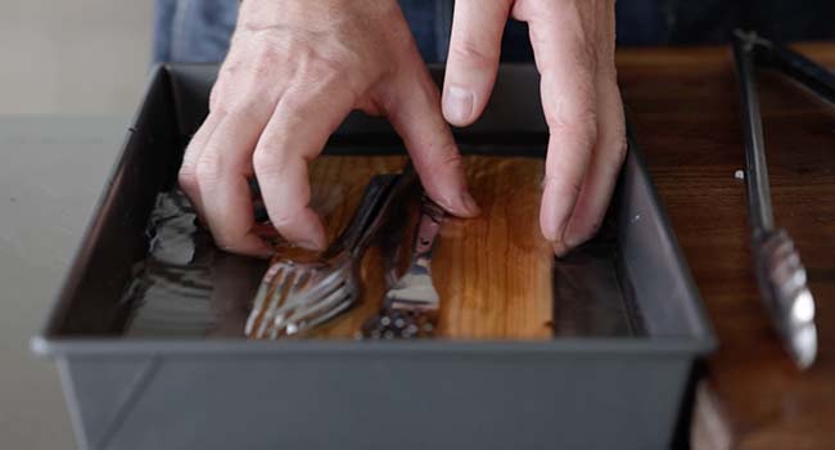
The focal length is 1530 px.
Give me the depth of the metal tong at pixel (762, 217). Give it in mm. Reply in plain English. I'd say 645 millimeters.
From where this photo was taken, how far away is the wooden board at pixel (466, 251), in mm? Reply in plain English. 690 millimeters.
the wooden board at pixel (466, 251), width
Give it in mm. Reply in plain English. Around 112 millimeters across.
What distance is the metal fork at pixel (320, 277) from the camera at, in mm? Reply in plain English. I'd estimate 666 millimeters.
